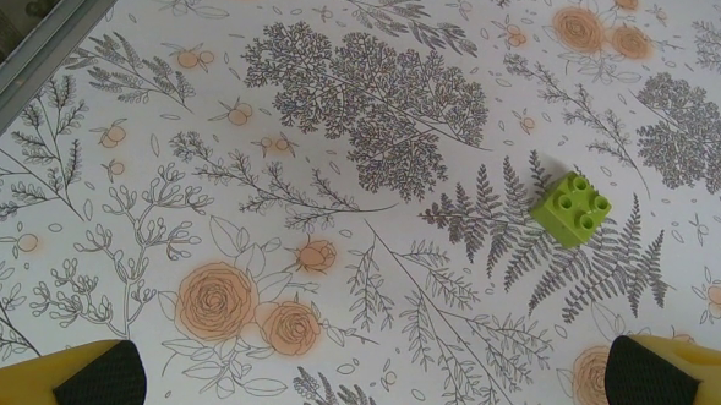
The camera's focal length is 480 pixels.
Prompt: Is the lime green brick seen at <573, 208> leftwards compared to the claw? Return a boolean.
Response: False

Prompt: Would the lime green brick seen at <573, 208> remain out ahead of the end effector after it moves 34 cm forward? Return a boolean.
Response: False

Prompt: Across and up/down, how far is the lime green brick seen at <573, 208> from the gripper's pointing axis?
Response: Right by 11.7 cm and down by 5.8 cm

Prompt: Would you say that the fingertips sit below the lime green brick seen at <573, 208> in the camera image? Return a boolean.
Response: True

